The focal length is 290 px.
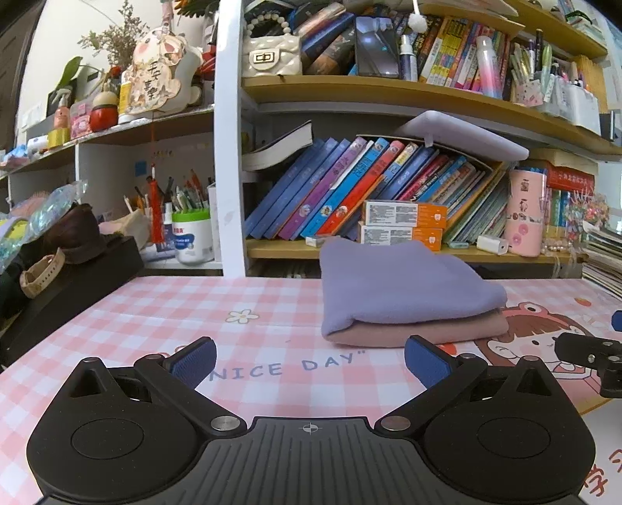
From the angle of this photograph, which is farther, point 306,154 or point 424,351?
point 306,154

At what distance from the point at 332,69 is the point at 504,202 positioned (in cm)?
42.7

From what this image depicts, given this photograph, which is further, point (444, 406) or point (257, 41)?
point (257, 41)

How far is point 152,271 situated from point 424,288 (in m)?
0.510

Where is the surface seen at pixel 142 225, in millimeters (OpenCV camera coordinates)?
(-379, -96, 567)

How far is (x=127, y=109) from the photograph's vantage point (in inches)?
15.72

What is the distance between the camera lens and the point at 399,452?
0.048 metres

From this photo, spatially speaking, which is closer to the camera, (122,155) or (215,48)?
(215,48)

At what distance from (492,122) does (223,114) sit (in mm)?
536

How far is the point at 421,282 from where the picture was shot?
29.2cm

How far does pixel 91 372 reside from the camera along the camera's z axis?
0.069 metres

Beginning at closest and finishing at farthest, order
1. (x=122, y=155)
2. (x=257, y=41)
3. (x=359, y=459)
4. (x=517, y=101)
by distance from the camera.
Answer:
(x=359, y=459) < (x=257, y=41) < (x=517, y=101) < (x=122, y=155)

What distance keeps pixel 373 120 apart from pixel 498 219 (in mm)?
326

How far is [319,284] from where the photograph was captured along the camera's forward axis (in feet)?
1.436

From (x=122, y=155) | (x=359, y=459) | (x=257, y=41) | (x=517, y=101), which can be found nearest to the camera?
(x=359, y=459)

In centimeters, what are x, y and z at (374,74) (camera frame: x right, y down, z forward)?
(10.5, -32.4, 39.9)

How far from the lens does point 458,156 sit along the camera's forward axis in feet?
1.547

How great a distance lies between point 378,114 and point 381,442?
594 mm

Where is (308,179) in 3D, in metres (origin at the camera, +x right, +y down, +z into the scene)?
(-0.006, -0.161, 0.510)

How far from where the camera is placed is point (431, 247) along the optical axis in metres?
0.473

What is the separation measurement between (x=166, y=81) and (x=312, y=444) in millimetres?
528

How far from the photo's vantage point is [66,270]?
1.121ft

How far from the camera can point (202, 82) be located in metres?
0.424
